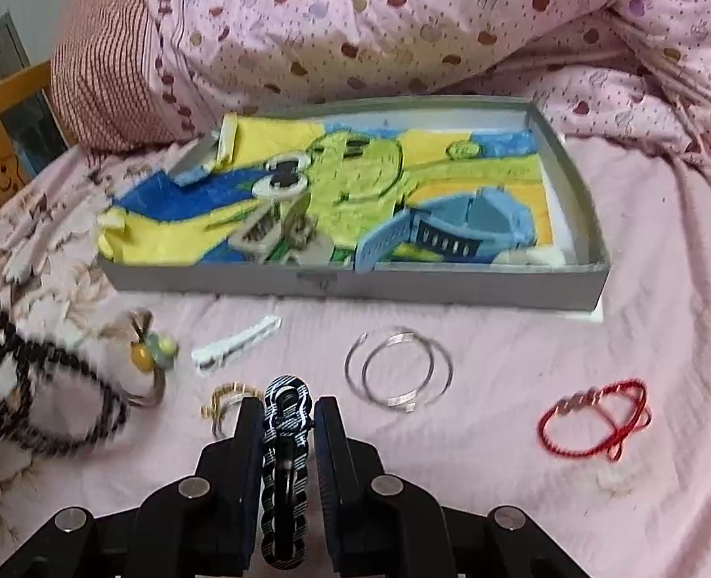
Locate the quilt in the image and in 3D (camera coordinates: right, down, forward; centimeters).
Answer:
(425, 13), at (7.5, -25.0, 30.4)

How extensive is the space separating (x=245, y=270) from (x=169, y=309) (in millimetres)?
70

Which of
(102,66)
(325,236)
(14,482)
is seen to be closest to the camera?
(14,482)

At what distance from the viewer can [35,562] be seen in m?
0.041

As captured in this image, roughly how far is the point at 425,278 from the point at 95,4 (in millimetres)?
621

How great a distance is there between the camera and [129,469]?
0.535 feet

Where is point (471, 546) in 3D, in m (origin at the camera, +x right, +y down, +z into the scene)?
(0.025, 0.050, 0.066)

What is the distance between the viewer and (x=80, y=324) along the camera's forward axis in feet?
0.844

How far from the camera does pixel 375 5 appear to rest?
1.032 feet

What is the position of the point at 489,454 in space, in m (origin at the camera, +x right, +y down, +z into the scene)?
(0.060, 0.069, 0.157)

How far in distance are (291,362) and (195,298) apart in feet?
0.309

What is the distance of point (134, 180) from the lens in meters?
0.447

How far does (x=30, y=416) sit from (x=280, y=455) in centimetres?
20.9

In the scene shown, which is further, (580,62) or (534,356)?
(580,62)

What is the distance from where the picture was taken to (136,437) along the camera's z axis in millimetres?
178

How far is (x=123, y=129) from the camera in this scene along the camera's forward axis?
1.539 ft

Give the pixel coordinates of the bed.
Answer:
[689, 374]

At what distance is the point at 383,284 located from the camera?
0.721 feet

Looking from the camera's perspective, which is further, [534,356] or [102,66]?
[102,66]
